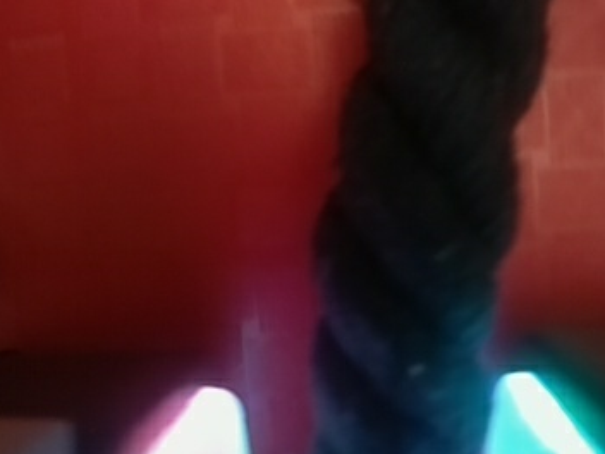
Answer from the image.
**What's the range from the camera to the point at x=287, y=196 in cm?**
6.8 cm

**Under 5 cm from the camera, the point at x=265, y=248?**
no

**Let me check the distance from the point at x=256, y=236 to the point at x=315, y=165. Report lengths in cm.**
1.1 cm

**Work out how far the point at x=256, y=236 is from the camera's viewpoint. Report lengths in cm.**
6.9 cm

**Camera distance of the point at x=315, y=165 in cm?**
6.7 cm

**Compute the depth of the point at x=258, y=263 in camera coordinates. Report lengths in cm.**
7.0 cm

